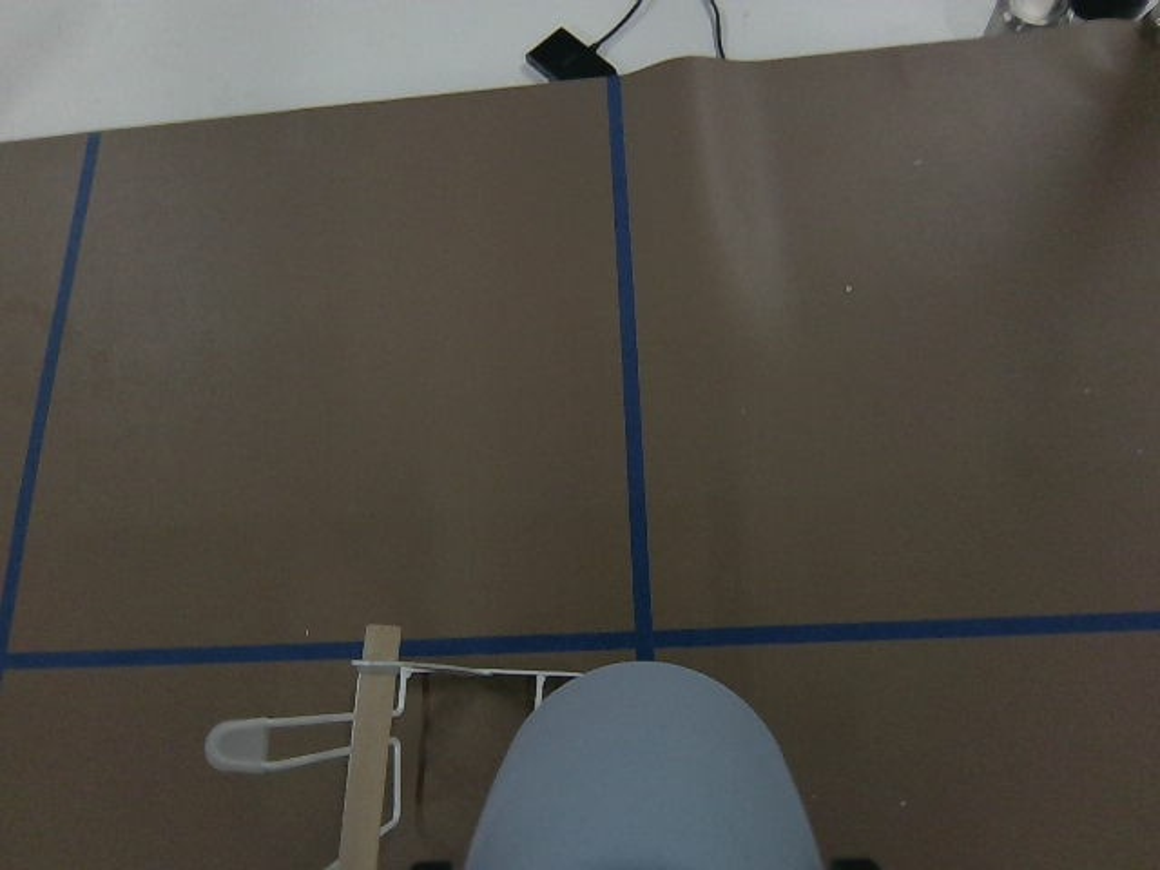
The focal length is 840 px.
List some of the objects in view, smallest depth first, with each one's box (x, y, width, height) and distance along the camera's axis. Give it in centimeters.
1. wooden stick: [339, 625, 62, 245], 31.8 cm
2. white wire rack: [205, 660, 375, 177], 33.4 cm

